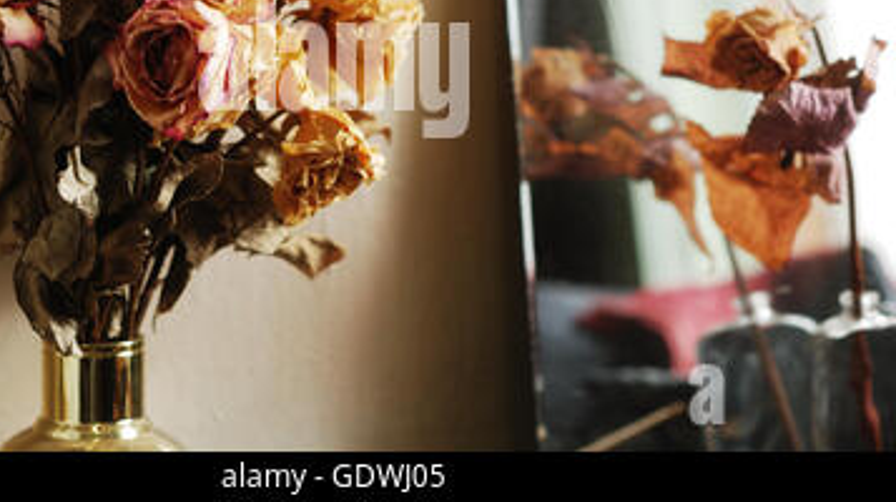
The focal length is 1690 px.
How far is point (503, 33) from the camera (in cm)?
96.2
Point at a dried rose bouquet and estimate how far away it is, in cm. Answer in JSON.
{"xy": [139, 23], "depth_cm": 68.8}
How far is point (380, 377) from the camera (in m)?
0.937
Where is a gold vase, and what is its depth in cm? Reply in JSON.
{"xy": [94, 405], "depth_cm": 75.6}
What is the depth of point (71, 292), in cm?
74.7
